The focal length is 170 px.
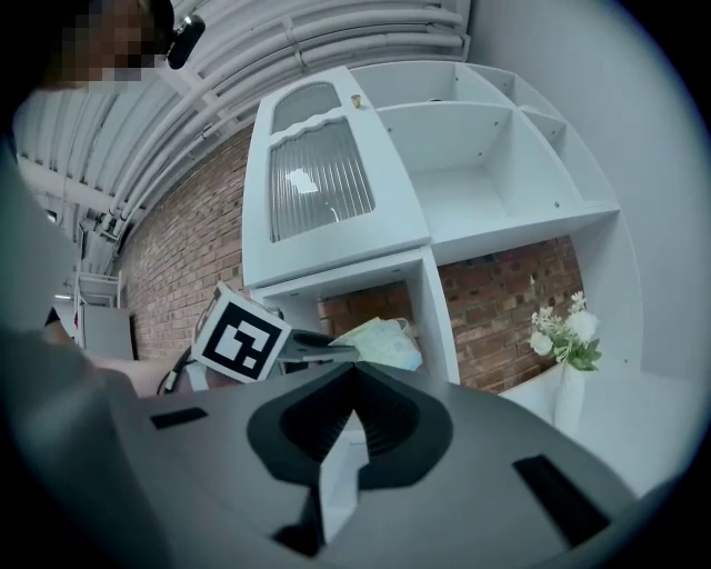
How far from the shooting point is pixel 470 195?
1.495 ft

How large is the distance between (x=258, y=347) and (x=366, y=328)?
158 mm

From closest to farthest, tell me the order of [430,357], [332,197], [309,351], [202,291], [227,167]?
[309,351]
[332,197]
[430,357]
[202,291]
[227,167]

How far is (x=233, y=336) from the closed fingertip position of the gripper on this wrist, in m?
0.092

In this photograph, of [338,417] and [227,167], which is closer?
[338,417]

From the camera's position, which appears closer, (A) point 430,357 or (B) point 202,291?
(A) point 430,357

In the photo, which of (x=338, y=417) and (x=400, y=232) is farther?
(x=400, y=232)

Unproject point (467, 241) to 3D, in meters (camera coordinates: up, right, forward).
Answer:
(0.063, 0.181, 0.241)

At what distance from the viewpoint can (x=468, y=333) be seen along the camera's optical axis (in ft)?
1.539

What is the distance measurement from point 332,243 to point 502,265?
1.945 feet

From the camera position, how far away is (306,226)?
247mm

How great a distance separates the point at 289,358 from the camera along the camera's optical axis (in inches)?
5.83

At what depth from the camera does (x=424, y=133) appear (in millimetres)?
338

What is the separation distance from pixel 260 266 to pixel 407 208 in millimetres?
239

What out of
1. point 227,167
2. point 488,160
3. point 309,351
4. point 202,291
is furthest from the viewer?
point 227,167

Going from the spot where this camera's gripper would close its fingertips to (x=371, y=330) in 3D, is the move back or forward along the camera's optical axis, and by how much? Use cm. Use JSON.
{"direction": "forward", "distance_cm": 14.1}

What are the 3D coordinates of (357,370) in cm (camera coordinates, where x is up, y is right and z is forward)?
(-5.7, 0.1, 9.8)

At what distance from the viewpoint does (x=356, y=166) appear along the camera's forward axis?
0.246 metres

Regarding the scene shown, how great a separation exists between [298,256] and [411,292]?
0.881 feet

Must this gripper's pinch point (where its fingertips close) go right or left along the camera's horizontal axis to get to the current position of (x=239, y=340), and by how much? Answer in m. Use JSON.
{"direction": "left", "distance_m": 0.088}

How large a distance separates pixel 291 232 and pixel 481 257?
57.7cm

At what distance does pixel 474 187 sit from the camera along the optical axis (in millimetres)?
455

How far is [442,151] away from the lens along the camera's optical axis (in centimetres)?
40.3

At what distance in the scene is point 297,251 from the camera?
238 mm

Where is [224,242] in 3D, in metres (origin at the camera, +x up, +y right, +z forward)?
(0.182, -0.633, 0.686)

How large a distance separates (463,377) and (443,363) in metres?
0.392

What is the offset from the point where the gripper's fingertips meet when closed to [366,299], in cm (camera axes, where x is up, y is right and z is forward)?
(-0.9, 4.0, 43.3)
